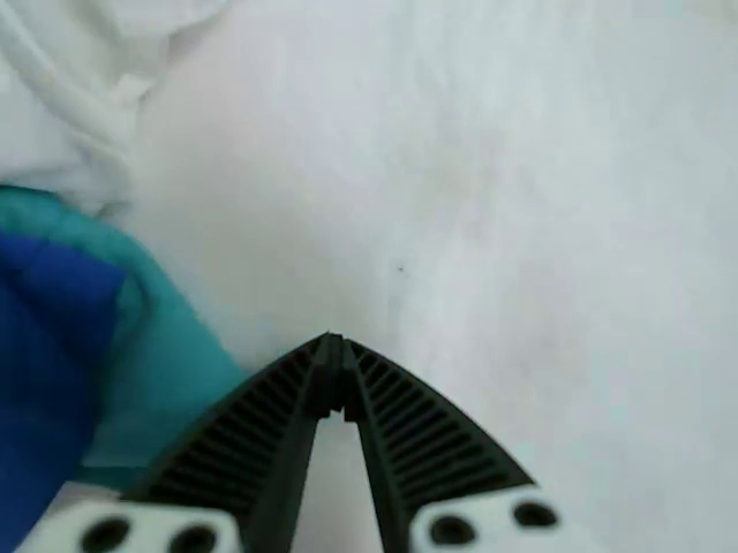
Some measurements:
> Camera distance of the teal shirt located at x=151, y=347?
approximately 13.9 centimeters
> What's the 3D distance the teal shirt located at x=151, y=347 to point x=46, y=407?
approximately 2.7 centimeters
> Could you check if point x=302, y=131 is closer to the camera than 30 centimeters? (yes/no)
yes
